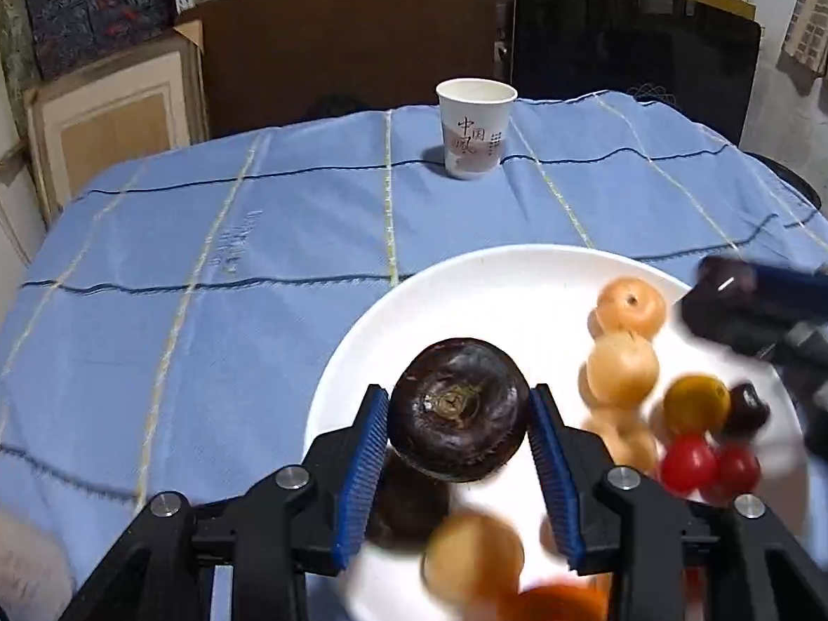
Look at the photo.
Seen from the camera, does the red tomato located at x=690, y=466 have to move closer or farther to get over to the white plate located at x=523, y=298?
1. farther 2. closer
1
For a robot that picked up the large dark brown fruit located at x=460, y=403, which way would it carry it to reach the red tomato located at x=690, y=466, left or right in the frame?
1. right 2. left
1
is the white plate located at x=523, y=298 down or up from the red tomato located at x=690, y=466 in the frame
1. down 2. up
2
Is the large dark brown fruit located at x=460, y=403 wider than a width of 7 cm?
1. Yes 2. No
2
